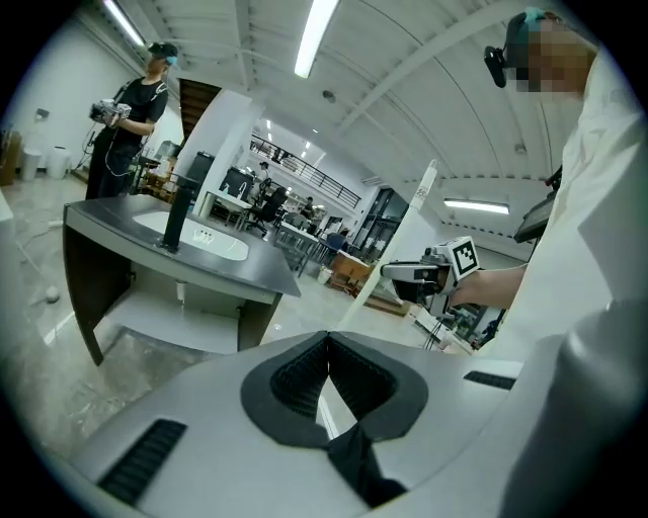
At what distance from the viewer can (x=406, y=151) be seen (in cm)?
201.5

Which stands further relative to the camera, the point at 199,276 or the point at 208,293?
the point at 208,293

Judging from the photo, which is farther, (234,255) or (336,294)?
(336,294)

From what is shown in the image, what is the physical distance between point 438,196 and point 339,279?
2.776 m

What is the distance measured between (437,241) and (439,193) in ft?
5.268

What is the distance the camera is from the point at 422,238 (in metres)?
4.026

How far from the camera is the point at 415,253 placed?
4.072 m

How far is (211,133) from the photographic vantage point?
197.4 centimetres

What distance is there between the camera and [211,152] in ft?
7.078

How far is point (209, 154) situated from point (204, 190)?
2.759 feet

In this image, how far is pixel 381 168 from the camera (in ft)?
9.531

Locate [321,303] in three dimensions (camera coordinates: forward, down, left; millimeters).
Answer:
(2226, 683, 55)

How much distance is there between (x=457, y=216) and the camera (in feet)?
9.438

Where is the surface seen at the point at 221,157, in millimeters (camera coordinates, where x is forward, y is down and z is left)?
(1948, -1637, 1693)

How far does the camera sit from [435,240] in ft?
12.083

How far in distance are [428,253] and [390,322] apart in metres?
2.952

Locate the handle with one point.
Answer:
[417, 207]

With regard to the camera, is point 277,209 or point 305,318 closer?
point 305,318
